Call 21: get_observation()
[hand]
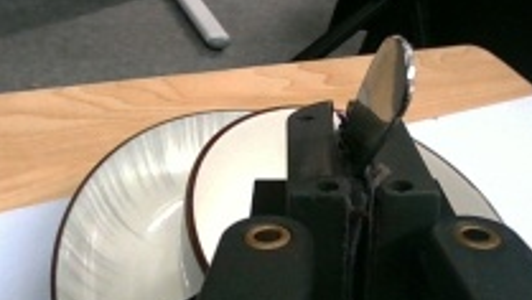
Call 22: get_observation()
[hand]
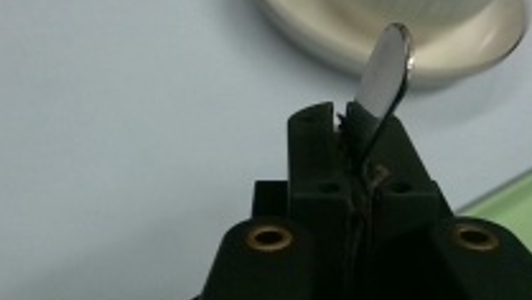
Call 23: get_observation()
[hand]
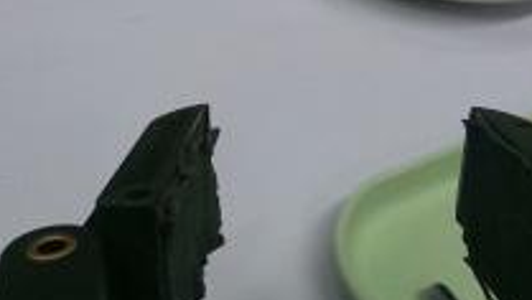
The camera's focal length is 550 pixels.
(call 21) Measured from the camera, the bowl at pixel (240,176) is 19 centimeters away.
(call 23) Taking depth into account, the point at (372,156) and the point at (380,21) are 10 centimeters apart.
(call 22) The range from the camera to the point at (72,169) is 25 centimeters.
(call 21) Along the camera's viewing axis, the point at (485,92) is 47 centimeters out.
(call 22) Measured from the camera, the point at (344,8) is 31 centimeters away.
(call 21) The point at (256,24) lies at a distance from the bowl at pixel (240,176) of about 154 centimeters.
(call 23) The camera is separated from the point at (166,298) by 8 centimeters.
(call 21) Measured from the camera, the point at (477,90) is 47 centimeters away.
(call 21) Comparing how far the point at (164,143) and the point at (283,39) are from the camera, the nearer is the point at (164,143).
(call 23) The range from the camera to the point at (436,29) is 29 centimeters.
